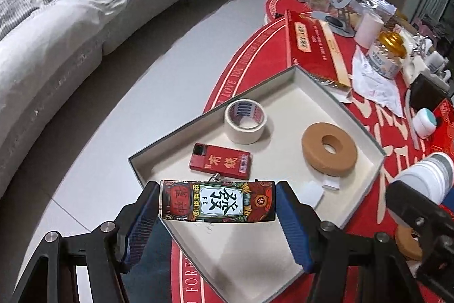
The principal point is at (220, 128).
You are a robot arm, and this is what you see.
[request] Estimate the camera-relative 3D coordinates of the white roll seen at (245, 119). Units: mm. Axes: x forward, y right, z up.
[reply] (286, 39, 18)
